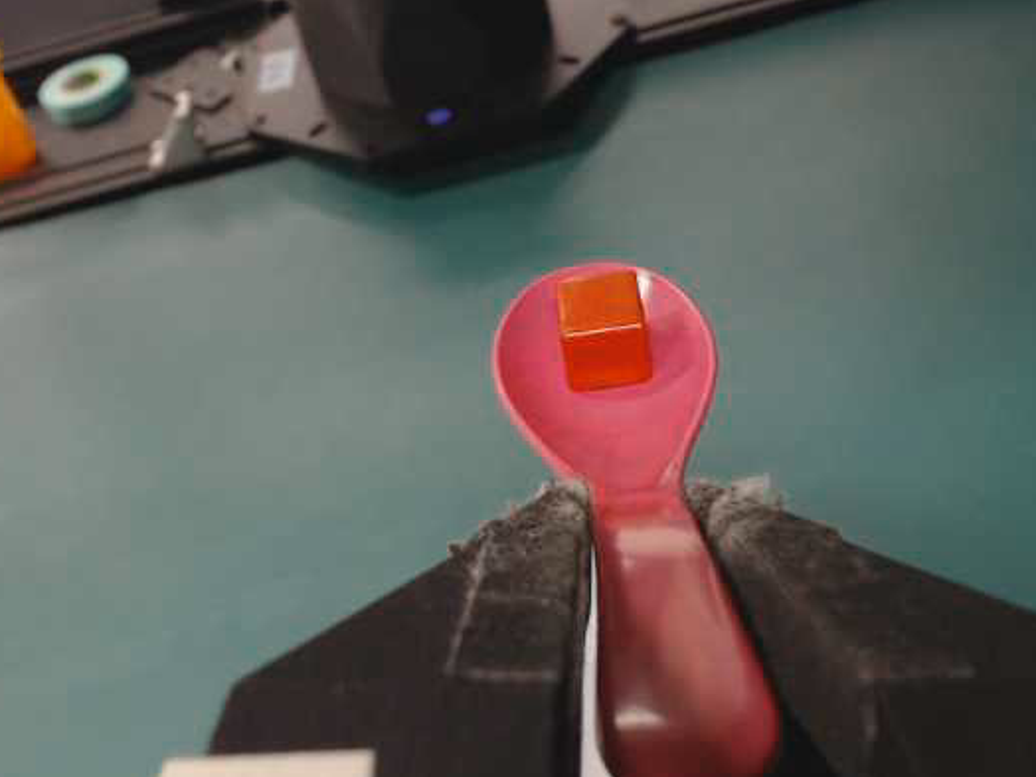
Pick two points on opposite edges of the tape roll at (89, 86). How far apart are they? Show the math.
True span ≈ 5.2 cm
Opposite edges: (39, 104), (131, 79)
Apparent span = √((131 − 39)² + (104 − 79)²) = 95 px
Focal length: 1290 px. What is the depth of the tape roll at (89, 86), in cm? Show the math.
Distance = focal length × true span / apparent span = 1290 × 5.2 / 95 = 70.6 cm
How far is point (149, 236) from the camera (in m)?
0.610
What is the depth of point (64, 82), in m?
0.725
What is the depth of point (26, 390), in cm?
54.7
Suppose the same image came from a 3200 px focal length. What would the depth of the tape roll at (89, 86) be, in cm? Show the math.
Distance = focal length × true span / apparent span = 3200 × 5.2 / 95 = 175.2 cm
